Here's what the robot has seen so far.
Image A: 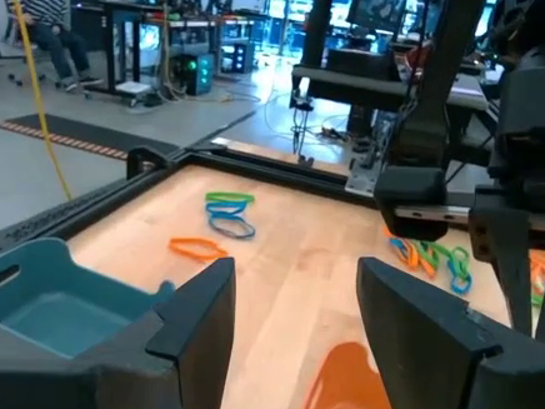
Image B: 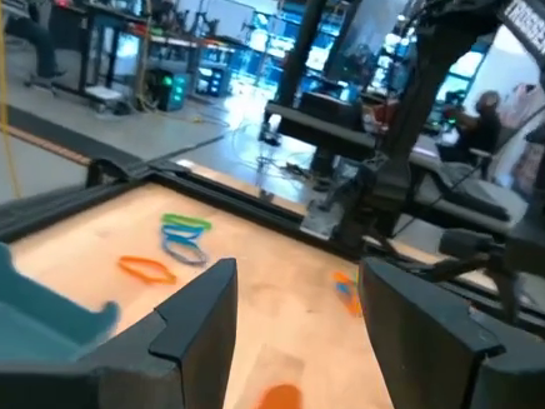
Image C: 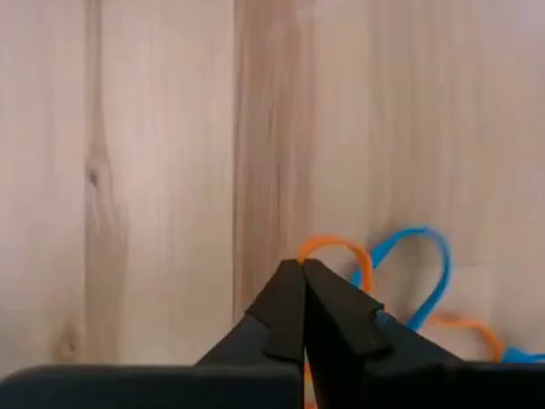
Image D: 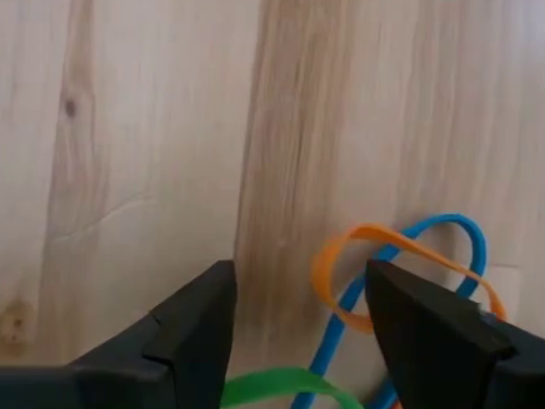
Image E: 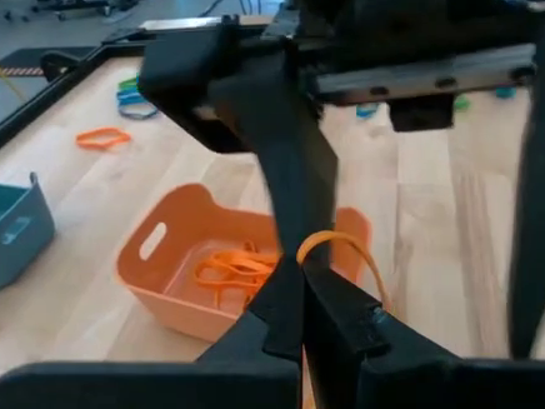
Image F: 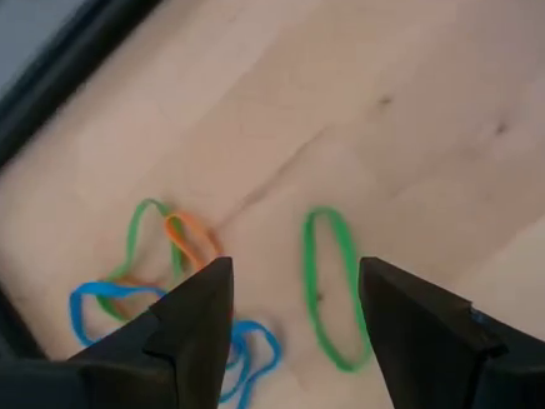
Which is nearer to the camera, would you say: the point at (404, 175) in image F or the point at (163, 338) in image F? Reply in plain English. The point at (163, 338) in image F is closer to the camera.
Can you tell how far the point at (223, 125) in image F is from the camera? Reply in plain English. Its depth is about 20.4 centimeters.
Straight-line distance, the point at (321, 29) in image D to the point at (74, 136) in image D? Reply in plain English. approx 7.1 centimeters
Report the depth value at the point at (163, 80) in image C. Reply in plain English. The point at (163, 80) in image C sits about 12.9 centimeters away.
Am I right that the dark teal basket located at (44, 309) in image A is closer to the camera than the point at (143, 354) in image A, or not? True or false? false
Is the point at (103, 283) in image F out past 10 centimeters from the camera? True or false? true
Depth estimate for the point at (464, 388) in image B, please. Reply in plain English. Roughly 6.2 centimeters.
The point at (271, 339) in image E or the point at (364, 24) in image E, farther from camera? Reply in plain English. the point at (364, 24) in image E
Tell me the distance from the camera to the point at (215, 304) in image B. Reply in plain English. Roughly 7.7 centimeters from the viewpoint.
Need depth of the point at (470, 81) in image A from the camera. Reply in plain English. 118.3 centimeters.
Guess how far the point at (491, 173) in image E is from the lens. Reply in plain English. About 36.9 centimeters.
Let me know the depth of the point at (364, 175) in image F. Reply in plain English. 18.8 centimeters from the camera.
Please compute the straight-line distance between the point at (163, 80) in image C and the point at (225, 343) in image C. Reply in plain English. Best guess: 9.5 centimeters.
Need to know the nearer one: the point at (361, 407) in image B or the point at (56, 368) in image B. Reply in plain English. the point at (56, 368) in image B
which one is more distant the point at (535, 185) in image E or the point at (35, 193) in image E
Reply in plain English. The point at (35, 193) in image E is farther.
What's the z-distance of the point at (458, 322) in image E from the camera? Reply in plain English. Approximately 26.4 centimeters.
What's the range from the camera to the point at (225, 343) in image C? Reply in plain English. Approximately 6.2 centimeters.
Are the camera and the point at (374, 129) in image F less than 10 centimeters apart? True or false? false
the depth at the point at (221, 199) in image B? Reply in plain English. It's 71.3 centimeters away.
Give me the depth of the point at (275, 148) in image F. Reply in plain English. Roughly 19.8 centimeters from the viewpoint.
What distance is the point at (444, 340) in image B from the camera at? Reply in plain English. Roughly 6.7 centimeters.
